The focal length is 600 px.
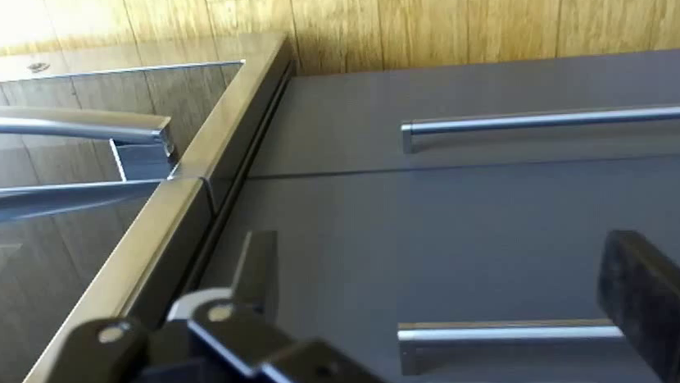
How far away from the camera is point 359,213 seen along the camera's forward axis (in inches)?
22.70

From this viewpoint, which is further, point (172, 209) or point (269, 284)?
point (172, 209)

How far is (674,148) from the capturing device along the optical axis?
2.045 feet

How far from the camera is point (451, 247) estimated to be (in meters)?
0.518

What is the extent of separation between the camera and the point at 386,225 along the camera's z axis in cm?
55.6

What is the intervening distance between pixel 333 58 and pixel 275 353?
88.8 centimetres

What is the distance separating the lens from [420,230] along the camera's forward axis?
54.5 centimetres

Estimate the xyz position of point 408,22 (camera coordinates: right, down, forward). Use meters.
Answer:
(0.103, -0.257, 0.915)

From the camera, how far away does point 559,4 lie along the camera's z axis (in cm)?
88.7

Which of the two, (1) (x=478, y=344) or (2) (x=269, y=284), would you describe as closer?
(2) (x=269, y=284)

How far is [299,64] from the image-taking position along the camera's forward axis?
3.154 ft

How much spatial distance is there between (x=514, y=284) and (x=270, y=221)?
234mm

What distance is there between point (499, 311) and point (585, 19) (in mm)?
619

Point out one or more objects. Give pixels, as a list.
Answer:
- bottom drawer handle (572, 118)

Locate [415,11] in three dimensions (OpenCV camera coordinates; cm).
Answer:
(11.3, -27.0, 90.5)

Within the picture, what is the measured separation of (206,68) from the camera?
33.72 inches

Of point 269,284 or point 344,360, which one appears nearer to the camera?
point 344,360

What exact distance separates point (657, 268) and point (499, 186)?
466mm
